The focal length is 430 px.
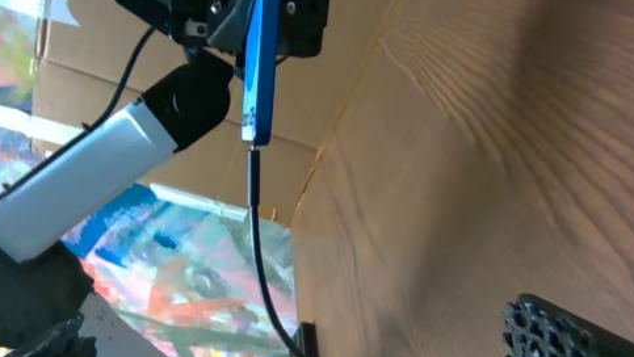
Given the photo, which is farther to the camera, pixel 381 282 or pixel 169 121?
pixel 381 282

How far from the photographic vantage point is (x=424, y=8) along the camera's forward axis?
0.658 m

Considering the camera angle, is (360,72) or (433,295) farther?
(360,72)

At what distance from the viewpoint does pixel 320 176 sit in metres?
0.884

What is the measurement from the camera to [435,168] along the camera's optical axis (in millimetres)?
488

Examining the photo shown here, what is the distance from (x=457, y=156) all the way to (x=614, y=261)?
0.203 meters

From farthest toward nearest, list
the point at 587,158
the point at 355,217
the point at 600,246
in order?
the point at 355,217
the point at 587,158
the point at 600,246

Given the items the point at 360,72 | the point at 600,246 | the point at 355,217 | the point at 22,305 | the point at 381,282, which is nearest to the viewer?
the point at 600,246

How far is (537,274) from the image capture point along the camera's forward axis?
0.317 meters

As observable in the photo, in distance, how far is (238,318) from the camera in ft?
3.837

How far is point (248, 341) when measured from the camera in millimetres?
1216

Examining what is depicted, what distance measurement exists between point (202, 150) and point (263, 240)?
0.924ft

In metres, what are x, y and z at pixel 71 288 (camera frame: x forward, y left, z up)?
(0.376, 0.229, -0.102)

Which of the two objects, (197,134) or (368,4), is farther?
(368,4)

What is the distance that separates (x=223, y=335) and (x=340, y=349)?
2.416 ft

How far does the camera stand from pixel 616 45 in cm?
31.8

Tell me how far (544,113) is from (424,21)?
33.3 cm

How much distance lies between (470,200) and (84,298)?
1.240 ft

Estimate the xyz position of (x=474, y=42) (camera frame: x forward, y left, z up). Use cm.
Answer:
(49.6, -17.5, 15.3)

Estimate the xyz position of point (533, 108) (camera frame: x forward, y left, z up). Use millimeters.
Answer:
(375, -181, 59)

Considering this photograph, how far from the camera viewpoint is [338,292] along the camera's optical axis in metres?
0.628

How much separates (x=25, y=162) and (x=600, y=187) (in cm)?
101.8

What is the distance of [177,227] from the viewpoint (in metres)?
1.010
